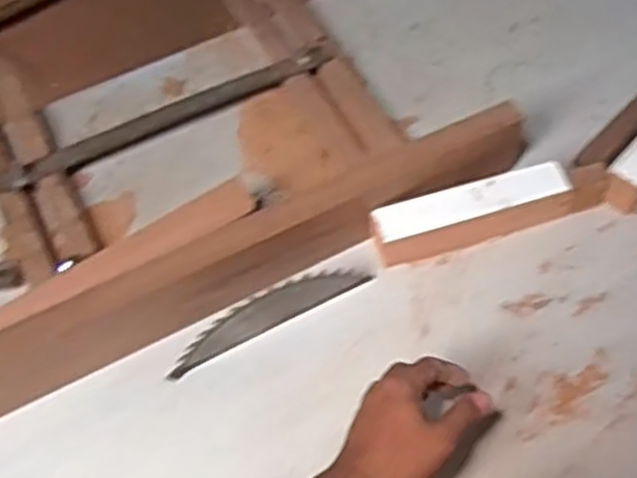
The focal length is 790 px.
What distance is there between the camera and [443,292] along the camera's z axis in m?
0.81

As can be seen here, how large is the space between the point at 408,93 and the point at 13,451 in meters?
0.58

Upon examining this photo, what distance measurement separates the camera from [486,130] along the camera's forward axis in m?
0.82

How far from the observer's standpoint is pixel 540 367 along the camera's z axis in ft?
2.50

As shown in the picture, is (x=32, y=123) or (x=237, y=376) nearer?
(x=237, y=376)

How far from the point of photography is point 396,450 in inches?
22.06

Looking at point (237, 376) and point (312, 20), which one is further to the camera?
point (312, 20)

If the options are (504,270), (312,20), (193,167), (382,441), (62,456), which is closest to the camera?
(382,441)

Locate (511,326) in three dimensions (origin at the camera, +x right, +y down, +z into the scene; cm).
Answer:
(19.9, 9.0, 78.8)

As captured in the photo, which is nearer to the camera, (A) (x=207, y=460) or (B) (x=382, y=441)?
(B) (x=382, y=441)

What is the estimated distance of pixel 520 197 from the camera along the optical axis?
80.7 centimetres

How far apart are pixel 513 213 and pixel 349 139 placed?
204mm

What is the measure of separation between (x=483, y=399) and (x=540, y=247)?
0.27m

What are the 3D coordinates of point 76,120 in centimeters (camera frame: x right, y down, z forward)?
(-27.3, -13.2, 95.5)

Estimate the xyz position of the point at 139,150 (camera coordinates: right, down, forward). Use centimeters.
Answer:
(-19.9, -9.7, 93.3)

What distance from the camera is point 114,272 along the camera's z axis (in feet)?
2.55

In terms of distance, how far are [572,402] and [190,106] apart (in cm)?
54.4

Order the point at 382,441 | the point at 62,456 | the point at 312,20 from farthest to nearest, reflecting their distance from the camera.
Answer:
1. the point at 312,20
2. the point at 62,456
3. the point at 382,441

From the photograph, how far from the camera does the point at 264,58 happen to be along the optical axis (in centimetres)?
98.3

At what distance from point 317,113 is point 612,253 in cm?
37.2

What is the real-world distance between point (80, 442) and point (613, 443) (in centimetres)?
50.1

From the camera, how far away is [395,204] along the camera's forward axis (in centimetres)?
81.6

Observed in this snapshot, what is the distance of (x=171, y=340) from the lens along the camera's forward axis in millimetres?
784
